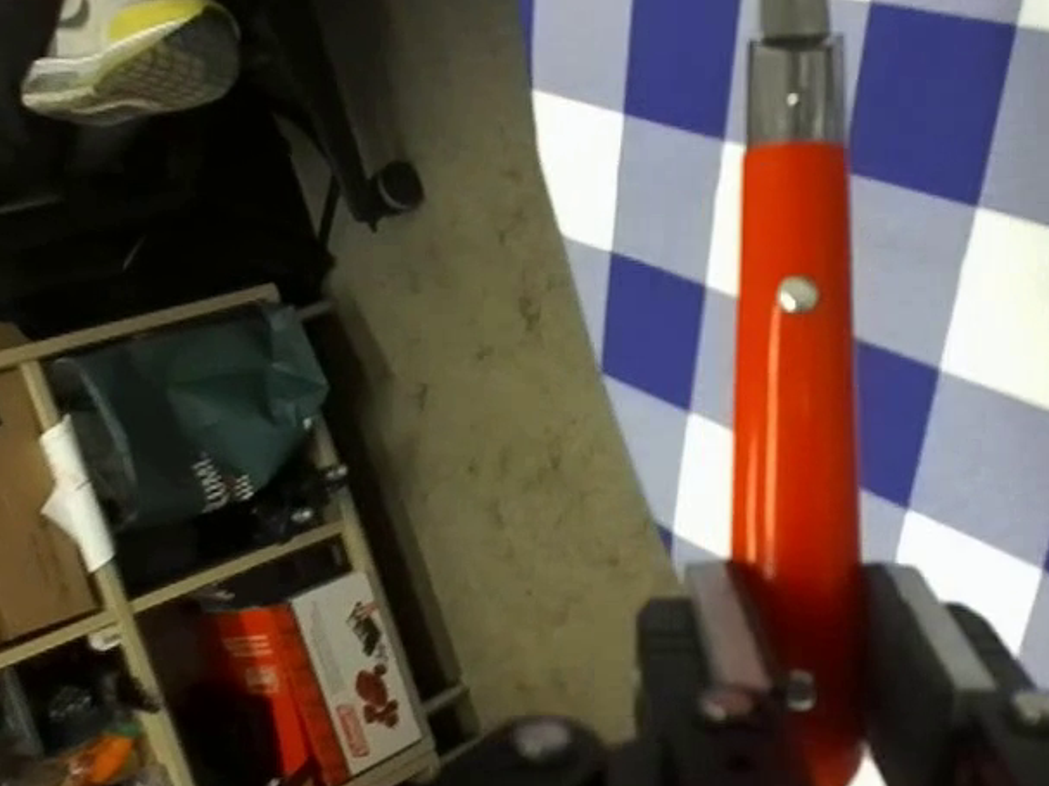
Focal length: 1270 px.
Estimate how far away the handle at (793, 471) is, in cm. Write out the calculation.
Real size: about 1.6 cm
Edge pixels: (734, 473), (855, 469)
Size in the image = sqrt((855 - 734)^2 + (473 - 469)^2) = 121 px
Depth = focal length * real size / size in the image = 1270 * 1.6 / 121 = 16.8 cm
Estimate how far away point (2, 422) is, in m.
1.90
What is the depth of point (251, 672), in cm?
207.6
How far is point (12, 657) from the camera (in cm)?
187.8
